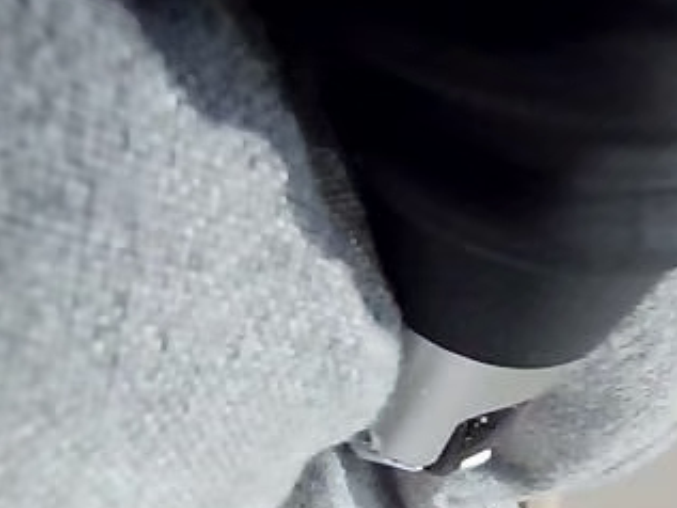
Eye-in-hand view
Distance of the spot at pixel (485, 487) from the lens? A rough figure will do. -> 11 centimetres
What is the distance between the spot at pixel (340, 282) and the spot at pixel (114, 161), measured point to point? A rough figure will do. -> 3 centimetres
What is the depth value of the spot at pixel (340, 282)? A rough figure will do. -> 7 centimetres
